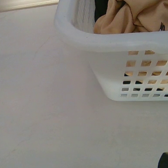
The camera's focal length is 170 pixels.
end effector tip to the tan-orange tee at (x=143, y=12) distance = 0.166 m
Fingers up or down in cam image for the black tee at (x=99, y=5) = up
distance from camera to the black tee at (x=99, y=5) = 0.218 m
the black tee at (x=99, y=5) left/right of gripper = right
